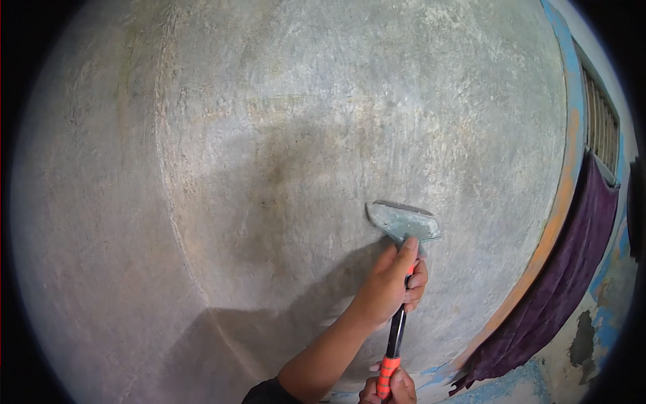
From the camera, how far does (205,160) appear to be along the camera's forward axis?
25.3 cm

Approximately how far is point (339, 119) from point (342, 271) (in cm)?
22.0

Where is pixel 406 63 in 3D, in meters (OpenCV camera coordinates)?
(0.093, -0.173, 0.188)

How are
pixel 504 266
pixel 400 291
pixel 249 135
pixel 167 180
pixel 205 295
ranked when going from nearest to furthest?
pixel 400 291 < pixel 249 135 < pixel 167 180 < pixel 504 266 < pixel 205 295

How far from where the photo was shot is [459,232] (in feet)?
0.907

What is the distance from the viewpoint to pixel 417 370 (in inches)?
19.71

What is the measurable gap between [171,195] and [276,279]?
0.765 ft

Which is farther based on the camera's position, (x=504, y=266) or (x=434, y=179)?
(x=504, y=266)

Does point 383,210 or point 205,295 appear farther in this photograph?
point 205,295

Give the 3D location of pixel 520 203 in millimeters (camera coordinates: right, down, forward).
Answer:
(339, -11, 246)

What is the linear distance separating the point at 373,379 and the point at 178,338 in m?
0.371

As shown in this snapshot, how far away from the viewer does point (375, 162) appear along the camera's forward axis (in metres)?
0.243

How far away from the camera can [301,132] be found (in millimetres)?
234

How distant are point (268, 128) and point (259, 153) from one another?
1.35 inches

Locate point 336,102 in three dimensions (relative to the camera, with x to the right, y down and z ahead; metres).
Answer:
(0.010, -0.124, 0.216)

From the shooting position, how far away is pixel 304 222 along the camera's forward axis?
28.4 cm

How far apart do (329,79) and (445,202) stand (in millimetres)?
220

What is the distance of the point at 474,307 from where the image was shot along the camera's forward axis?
1.166ft

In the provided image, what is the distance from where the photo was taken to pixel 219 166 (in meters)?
0.256

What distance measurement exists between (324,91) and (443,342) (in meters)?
0.635

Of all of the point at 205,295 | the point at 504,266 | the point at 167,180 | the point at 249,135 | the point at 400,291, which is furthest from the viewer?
the point at 205,295

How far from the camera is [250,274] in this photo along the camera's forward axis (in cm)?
33.3

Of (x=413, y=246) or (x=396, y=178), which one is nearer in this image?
(x=413, y=246)
